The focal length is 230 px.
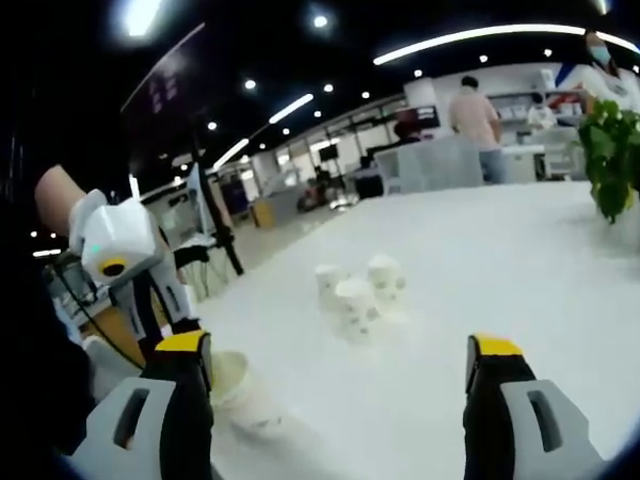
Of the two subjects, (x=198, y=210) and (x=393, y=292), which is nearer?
(x=393, y=292)

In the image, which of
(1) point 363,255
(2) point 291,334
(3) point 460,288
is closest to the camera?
(3) point 460,288

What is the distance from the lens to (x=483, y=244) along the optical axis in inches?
15.84

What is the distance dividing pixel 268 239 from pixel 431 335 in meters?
4.622

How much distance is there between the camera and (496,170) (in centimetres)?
156.1

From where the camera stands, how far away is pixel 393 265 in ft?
1.045

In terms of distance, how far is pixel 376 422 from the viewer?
0.555 feet

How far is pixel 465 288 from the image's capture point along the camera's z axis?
310 millimetres

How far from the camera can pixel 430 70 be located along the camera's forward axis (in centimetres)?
348.3

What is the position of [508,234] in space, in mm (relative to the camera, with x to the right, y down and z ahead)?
(436, -13, 393)

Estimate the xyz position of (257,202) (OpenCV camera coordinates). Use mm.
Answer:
(-1563, -937, 5457)

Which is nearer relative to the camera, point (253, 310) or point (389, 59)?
point (253, 310)

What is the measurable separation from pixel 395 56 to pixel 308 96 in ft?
6.371

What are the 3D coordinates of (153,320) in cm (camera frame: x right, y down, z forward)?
(-18.0, 8.5, 18.2)

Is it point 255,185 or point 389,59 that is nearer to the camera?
point 389,59

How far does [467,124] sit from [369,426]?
233.1cm

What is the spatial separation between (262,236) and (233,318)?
15.740ft

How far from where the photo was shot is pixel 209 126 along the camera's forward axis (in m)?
3.939

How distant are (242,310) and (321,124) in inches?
236.02

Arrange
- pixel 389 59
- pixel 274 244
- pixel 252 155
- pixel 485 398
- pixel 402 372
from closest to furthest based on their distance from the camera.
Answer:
pixel 485 398, pixel 402 372, pixel 389 59, pixel 274 244, pixel 252 155

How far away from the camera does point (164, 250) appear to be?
0.175 metres

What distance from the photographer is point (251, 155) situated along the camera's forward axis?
5.532 m

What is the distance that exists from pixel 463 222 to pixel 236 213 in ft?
19.064
